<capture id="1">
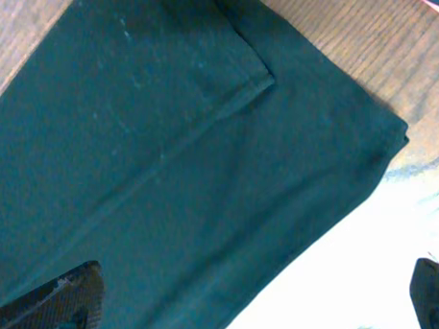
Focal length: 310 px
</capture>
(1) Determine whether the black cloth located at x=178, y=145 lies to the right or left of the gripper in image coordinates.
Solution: left
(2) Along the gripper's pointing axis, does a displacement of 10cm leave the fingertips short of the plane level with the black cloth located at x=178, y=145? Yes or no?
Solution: Yes
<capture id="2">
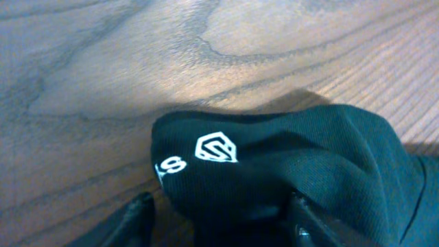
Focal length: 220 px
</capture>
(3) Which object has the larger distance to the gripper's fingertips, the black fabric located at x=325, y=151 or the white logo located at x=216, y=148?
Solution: black fabric
